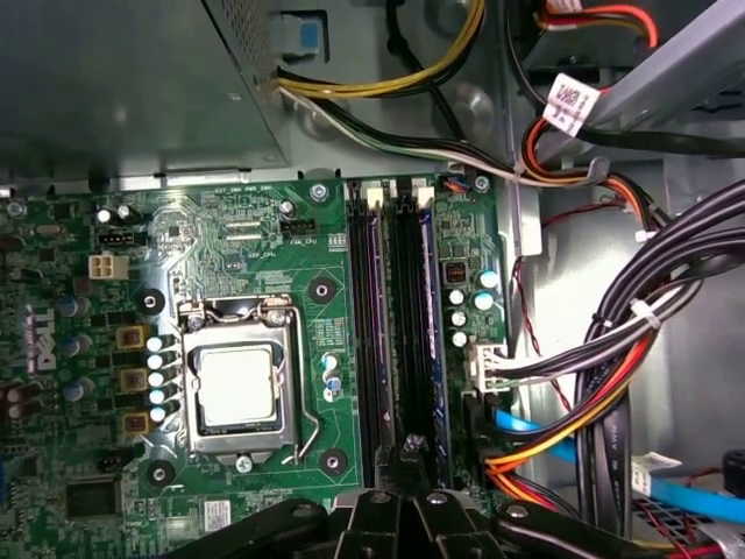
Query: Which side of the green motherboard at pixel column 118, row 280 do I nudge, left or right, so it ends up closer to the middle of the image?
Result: Left
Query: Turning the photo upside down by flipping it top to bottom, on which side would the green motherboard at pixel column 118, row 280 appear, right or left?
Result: Left
